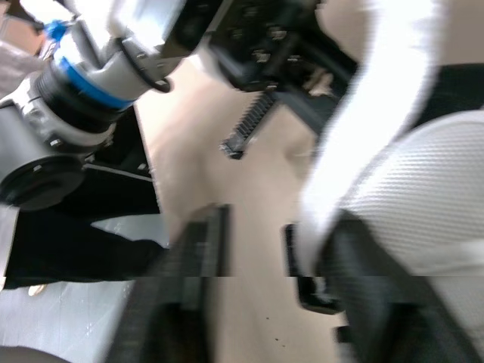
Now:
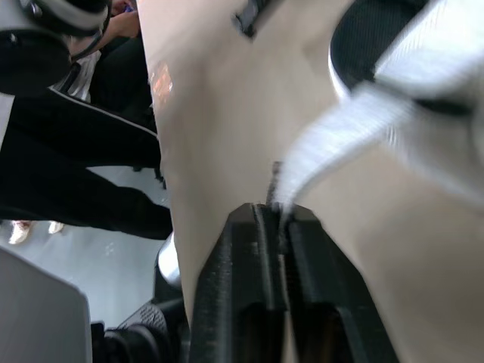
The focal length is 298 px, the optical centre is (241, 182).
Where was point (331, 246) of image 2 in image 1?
on the gripper
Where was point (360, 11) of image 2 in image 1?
hidden
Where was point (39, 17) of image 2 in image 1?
[55, 148]
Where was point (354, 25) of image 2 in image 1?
hidden
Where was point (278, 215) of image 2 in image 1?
on the gripper
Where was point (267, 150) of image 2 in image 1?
[269, 252]
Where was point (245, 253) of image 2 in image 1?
on the gripper
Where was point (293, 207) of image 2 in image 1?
on the gripper
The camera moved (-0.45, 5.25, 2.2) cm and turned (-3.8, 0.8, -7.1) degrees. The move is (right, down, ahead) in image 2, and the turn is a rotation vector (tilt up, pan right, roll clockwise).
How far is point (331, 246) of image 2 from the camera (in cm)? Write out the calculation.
Match in image 1: it moves with the camera, so can't triangulate
Depth by eye: about 6.9 cm
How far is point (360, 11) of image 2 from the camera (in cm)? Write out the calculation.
Match in image 1: hidden, so can't triangulate
Depth by eye: about 15.3 cm
